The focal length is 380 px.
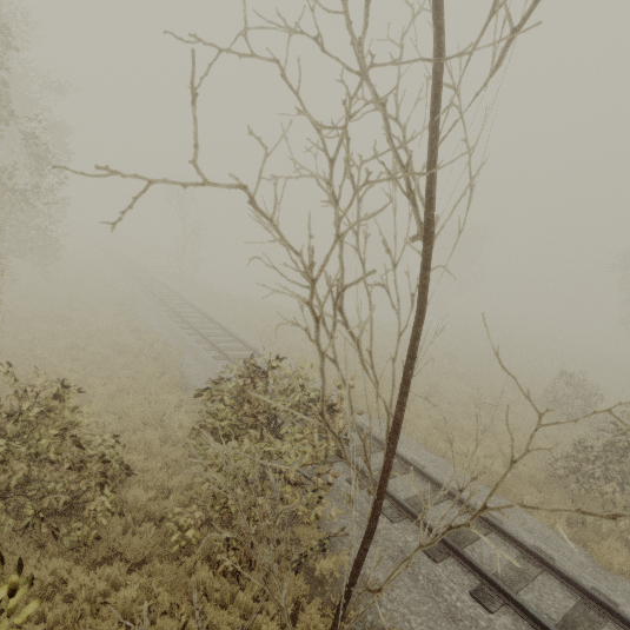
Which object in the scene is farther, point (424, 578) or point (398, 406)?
point (424, 578)

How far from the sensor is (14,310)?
16.2 meters

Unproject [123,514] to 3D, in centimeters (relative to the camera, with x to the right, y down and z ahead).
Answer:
(-346, 359, 653)

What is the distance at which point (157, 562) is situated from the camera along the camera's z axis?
20.0 ft

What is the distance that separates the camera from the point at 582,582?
7359mm

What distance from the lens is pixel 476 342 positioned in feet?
104

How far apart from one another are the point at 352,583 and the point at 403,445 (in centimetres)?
793

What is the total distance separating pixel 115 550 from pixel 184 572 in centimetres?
156

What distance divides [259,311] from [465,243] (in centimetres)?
3093

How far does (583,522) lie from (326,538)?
712 centimetres

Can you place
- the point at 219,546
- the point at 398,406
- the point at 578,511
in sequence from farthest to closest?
the point at 219,546
the point at 398,406
the point at 578,511

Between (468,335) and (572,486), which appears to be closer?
(572,486)

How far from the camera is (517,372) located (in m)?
23.6

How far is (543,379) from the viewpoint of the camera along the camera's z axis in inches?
940

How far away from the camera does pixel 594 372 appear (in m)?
29.9

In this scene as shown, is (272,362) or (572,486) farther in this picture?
(572,486)

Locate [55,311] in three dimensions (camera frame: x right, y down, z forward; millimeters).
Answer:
(-11661, -150, 16238)

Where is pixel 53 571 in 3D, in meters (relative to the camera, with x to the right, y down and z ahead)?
(-4.07, 3.99, 5.55)

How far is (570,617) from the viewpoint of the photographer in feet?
21.1

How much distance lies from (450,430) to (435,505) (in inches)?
232

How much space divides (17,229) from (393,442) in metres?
19.9

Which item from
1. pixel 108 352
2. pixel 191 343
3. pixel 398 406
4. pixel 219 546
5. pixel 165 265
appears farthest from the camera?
pixel 165 265
